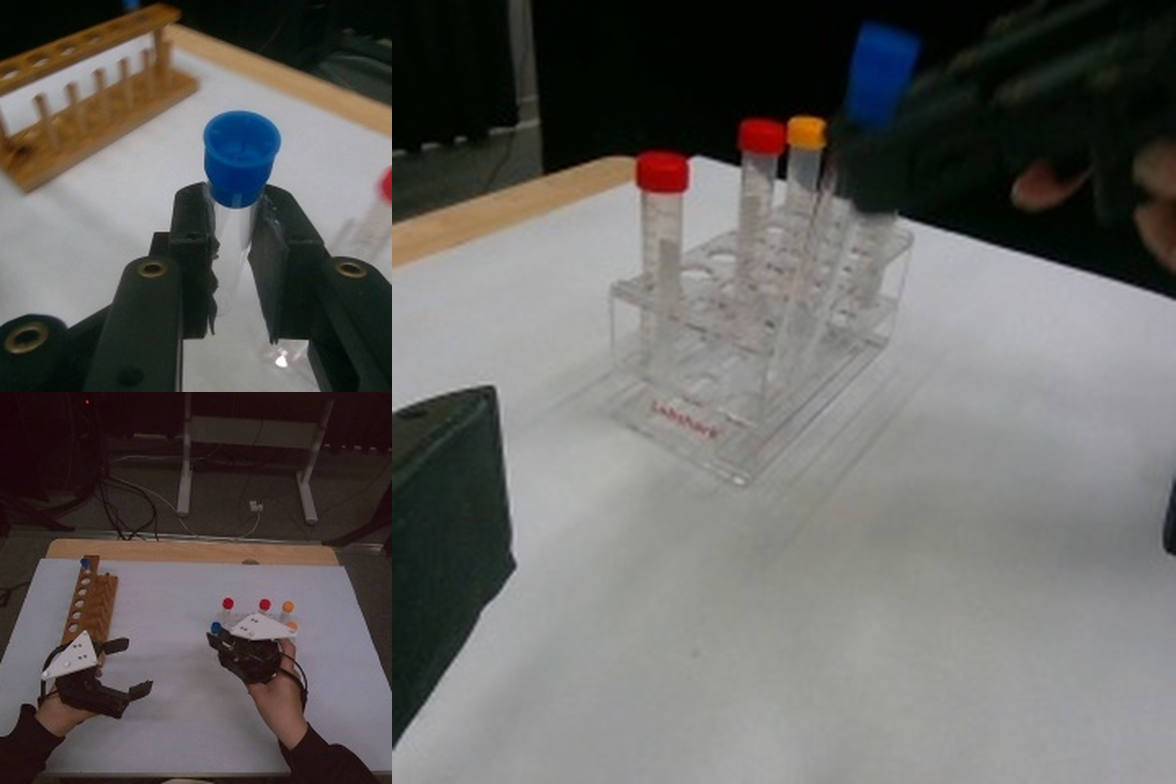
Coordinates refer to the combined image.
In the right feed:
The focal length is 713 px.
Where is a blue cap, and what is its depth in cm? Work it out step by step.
Position in the image: (880, 70)
Endpoints: (851, 69), (904, 84)
Span in the image = √((904 − 851)² + (84 − 69)²) = 55 px
Physical span ≈ 1.4 cm
Distance from the camera = focal length × physical span / span in the image = 713 × 1.4 / 55 = 18.1 cm
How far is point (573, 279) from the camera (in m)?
0.46
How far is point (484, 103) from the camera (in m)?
2.41
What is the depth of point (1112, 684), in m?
0.25
